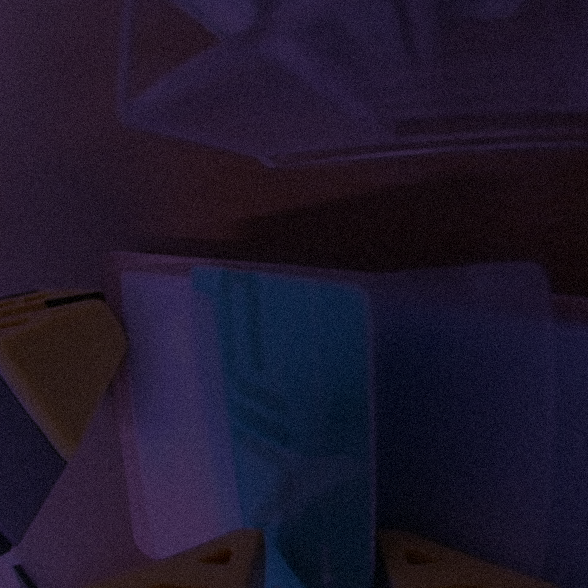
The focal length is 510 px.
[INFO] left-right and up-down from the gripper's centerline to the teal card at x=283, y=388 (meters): left: 0.010, then up: 0.032
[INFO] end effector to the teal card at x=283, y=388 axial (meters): 0.007
